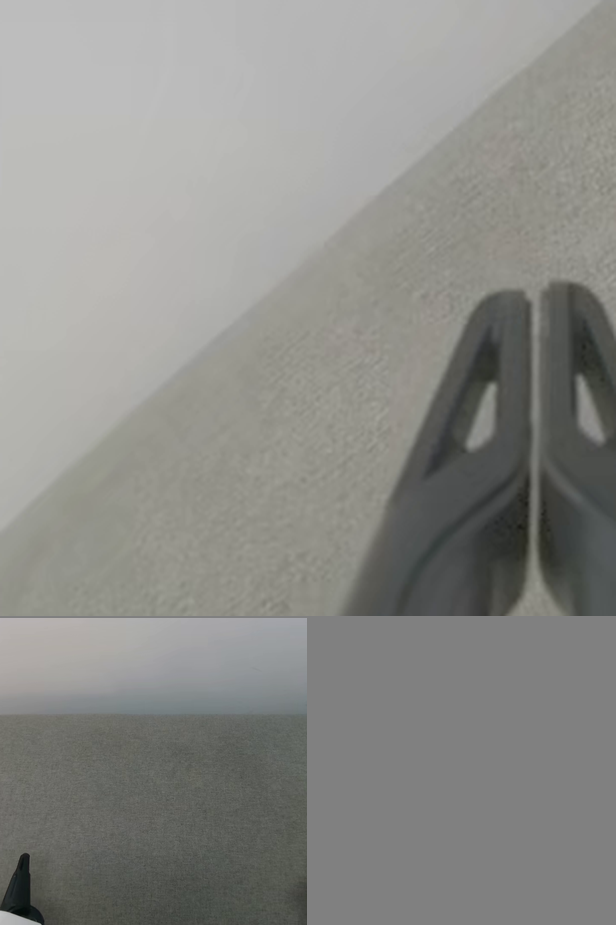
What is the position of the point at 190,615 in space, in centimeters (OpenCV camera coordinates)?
(-3.8, 10.3, 37.6)

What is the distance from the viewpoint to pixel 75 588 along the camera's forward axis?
0.48 meters

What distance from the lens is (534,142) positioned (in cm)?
36.3

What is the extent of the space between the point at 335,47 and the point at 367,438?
0.28m

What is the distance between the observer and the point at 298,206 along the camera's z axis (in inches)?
23.01

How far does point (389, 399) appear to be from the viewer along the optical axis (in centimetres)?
33.7

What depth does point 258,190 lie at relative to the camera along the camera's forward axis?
58.5 centimetres

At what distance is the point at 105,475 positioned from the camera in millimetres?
548

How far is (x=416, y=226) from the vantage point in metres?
0.41

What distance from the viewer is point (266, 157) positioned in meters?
0.58

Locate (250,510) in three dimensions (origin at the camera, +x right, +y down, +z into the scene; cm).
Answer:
(-1.8, 7.0, 37.8)

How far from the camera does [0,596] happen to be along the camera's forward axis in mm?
586

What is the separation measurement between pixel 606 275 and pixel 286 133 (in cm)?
32.1

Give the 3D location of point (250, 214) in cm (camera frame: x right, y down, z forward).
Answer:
(-3.3, -5.5, 59.3)
